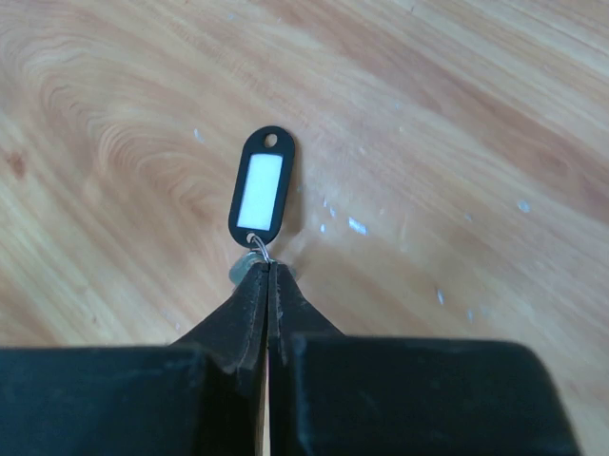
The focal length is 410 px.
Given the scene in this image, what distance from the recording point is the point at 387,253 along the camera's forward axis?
15.2 centimetres

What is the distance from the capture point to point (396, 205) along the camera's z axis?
0.489ft

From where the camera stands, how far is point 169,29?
0.17m

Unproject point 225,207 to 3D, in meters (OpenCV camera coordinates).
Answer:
(-0.034, -0.009, 0.174)

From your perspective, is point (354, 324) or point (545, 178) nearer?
point (545, 178)

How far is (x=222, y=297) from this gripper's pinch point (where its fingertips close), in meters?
0.04

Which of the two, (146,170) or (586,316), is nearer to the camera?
(586,316)

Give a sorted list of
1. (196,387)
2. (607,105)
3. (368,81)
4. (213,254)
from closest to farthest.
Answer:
(196,387) < (607,105) < (368,81) < (213,254)

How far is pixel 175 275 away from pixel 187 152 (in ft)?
0.19

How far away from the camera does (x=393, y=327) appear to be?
154mm

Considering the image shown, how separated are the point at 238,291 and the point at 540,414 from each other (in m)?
0.09

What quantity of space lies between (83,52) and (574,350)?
23.8 cm

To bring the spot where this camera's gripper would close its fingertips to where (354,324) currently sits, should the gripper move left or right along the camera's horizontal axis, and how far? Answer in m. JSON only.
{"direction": "right", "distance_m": 0.038}

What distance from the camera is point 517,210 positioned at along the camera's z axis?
0.14 metres

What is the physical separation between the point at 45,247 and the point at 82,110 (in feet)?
0.27

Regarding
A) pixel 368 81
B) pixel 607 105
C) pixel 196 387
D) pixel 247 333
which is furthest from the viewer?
pixel 368 81

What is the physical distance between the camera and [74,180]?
0.20 meters

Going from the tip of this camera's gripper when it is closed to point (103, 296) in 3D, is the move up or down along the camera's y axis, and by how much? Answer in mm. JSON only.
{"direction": "down", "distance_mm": 19}

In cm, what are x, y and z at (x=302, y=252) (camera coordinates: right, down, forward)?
(-0.1, 1.0, 16.4)

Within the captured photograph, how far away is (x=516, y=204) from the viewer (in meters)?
0.14

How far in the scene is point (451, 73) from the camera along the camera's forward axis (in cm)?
13.8

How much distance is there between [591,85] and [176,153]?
0.496 ft

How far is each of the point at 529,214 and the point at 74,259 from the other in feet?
0.69

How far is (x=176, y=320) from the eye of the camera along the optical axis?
190 millimetres

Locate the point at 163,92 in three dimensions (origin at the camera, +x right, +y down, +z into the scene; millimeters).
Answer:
(-64, -61, 178)

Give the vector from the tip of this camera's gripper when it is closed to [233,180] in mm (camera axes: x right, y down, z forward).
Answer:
(-11, -37, 23)

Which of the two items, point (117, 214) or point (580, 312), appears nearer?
point (580, 312)
